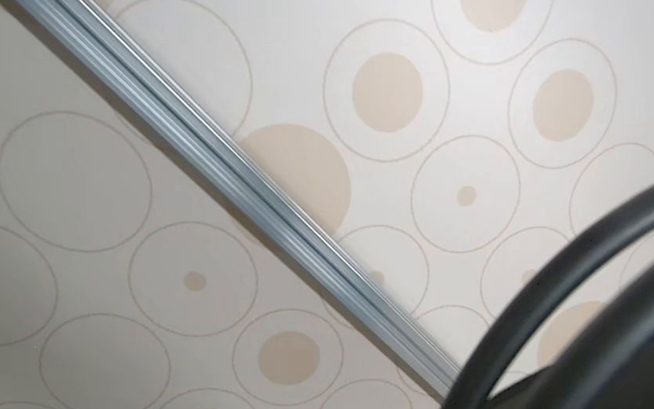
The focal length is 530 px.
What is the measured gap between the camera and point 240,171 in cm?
41.6

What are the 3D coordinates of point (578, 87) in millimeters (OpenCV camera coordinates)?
(222, -95, 448)

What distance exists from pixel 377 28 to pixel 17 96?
261mm

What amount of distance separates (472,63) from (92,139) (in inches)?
11.77

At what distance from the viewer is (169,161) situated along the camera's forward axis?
44.3 cm

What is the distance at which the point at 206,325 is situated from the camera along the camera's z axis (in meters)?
0.489

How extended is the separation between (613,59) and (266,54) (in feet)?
0.964

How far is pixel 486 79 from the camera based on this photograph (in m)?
0.440

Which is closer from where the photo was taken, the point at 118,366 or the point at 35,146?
the point at 35,146

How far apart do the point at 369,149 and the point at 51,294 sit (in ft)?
0.930

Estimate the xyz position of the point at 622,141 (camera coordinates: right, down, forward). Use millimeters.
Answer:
(278, -55, 467)

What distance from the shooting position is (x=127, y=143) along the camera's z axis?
1.431ft

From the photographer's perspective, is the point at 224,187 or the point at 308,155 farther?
the point at 308,155

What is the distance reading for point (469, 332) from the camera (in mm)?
514

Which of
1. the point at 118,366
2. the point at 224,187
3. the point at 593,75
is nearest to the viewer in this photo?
the point at 224,187

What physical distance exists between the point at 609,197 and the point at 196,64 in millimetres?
383

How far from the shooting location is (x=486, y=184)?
1.534 ft

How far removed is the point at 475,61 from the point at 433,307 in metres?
0.216

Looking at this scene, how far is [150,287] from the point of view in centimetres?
47.3

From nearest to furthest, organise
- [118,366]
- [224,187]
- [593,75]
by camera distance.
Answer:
[224,187], [593,75], [118,366]

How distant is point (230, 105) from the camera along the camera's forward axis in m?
0.432

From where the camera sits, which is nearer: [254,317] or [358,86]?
[358,86]

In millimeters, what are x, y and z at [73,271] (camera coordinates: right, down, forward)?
(-201, 54, 464)
